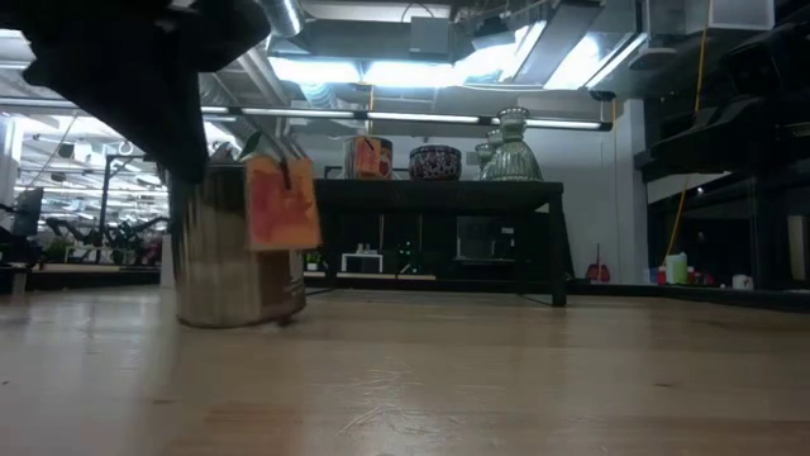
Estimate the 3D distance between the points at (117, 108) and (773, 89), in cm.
47.3
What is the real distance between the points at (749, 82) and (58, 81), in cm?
49.6
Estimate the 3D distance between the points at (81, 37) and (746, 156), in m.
0.443
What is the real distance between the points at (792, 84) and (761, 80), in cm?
2.2
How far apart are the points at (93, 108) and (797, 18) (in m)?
0.543
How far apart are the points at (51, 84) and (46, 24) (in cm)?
3.4
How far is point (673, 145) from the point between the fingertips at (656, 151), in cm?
1.3
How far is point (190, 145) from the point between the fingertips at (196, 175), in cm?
1.6
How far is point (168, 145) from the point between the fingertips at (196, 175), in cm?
2.0
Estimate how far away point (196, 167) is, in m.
0.212
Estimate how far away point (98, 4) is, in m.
0.175
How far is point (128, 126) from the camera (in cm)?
20.2
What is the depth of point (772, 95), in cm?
35.3
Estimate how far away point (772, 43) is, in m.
0.327
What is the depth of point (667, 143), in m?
0.348
